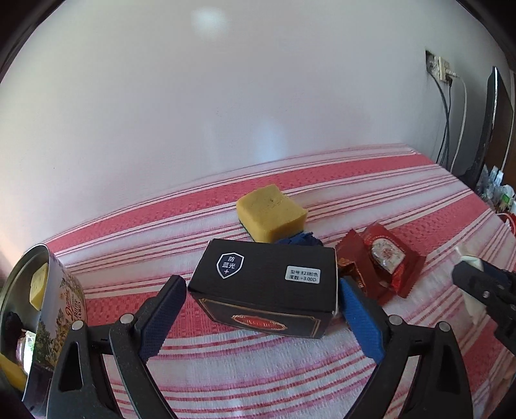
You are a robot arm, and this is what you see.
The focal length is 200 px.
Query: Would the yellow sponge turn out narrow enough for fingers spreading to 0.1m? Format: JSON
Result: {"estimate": true}
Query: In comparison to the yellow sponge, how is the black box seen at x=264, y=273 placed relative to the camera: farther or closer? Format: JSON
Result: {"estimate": "closer"}
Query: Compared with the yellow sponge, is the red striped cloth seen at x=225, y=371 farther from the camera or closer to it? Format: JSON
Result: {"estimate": "closer"}
